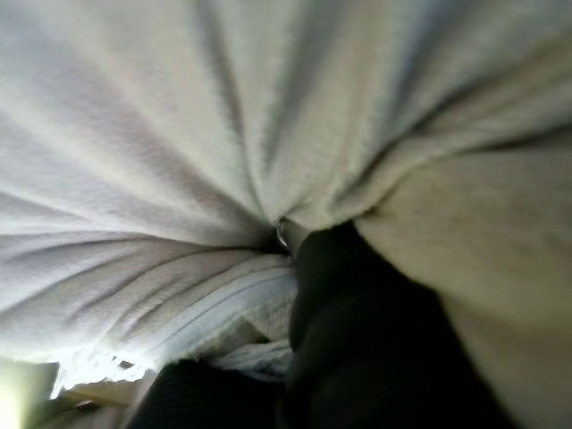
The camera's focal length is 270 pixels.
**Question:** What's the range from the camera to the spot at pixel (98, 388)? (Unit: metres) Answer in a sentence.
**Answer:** Seen from the camera, the spot at pixel (98, 388) lies at a depth of 1.129m.

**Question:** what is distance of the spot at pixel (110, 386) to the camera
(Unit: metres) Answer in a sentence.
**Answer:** The distance between the lens and the spot at pixel (110, 386) is 1.133m.

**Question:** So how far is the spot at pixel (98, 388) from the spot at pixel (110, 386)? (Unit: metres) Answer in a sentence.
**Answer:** The real-world distance between the spot at pixel (98, 388) and the spot at pixel (110, 386) is approximately 0.047m.

